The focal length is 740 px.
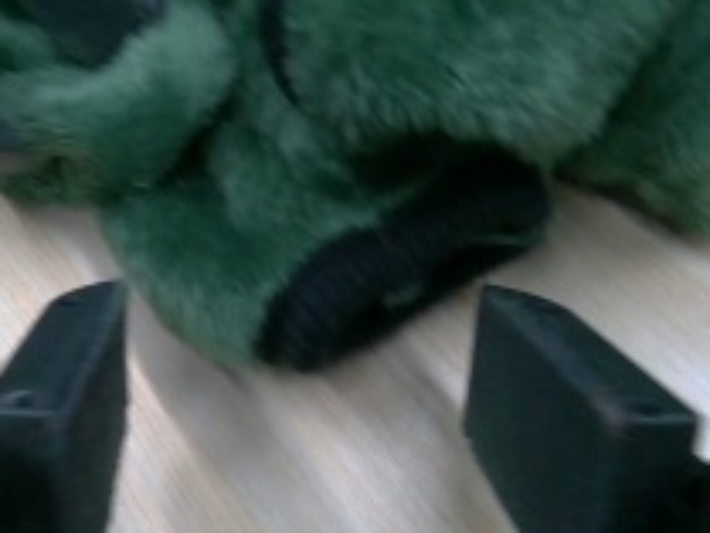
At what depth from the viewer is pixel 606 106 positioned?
0.393 feet

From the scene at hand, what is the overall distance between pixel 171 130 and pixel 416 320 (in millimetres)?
53

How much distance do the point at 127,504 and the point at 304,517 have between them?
2.8cm

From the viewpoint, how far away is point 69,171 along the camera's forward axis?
12.4cm

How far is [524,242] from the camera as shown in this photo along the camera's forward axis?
133 millimetres

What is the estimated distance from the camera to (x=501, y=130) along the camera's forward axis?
11.4 cm

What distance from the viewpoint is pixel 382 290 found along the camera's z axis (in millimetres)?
118

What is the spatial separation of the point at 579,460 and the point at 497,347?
0.71 inches

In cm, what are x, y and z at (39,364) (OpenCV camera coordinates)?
(-3.0, 1.0, 6.7)

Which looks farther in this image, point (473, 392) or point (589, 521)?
point (473, 392)

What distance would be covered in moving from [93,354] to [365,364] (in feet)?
0.198

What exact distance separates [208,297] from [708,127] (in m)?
0.084

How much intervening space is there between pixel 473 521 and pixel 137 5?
9.5 centimetres

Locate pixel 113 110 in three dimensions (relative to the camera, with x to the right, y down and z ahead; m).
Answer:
(-0.039, -0.026, 0.117)

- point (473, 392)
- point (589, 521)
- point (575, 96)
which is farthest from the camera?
point (575, 96)

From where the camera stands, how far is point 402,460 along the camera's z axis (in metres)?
0.116

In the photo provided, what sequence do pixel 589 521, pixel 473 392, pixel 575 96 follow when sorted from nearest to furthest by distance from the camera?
pixel 589 521 < pixel 473 392 < pixel 575 96

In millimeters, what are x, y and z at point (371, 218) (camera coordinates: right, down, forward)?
(2, -8, 123)

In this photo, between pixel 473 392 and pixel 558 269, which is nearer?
pixel 473 392

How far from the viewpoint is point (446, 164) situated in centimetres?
12.7

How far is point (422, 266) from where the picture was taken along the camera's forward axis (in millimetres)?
121

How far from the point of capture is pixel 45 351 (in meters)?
0.070
